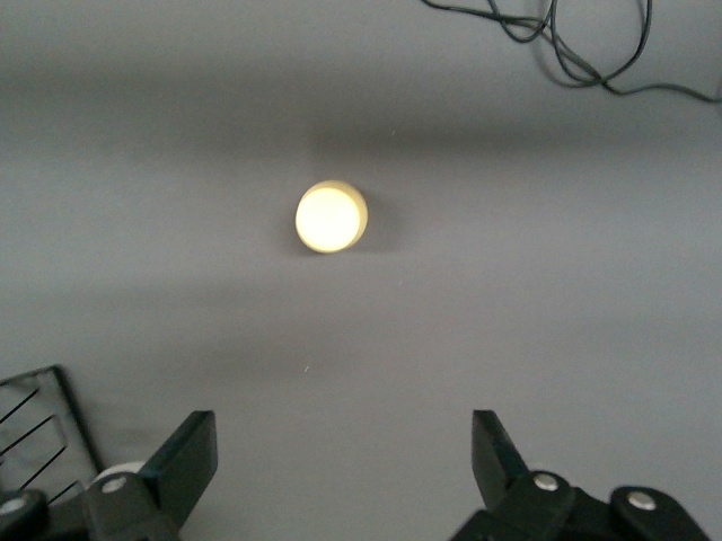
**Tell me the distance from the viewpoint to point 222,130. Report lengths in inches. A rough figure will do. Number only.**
18

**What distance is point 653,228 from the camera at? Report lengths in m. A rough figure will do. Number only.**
0.50

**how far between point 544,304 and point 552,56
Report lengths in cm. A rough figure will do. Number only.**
27

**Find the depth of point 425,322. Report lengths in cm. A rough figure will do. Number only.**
51

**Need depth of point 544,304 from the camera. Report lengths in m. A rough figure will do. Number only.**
0.51

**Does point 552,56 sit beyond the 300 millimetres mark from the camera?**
Yep

